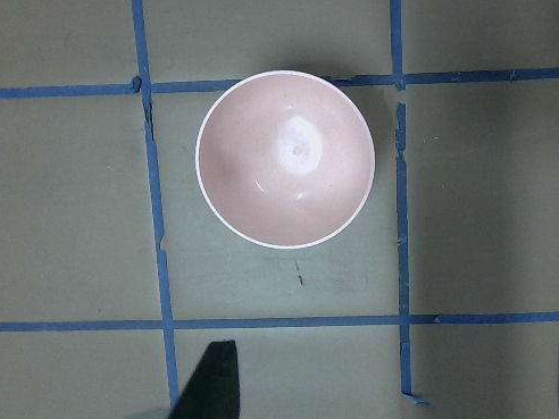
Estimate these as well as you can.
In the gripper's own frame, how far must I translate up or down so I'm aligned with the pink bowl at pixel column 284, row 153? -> Move 3.2 cm up.
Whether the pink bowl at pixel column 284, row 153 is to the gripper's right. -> No.
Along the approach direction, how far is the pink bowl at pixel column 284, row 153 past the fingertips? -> Roughly 33.8 cm ahead of the tips.
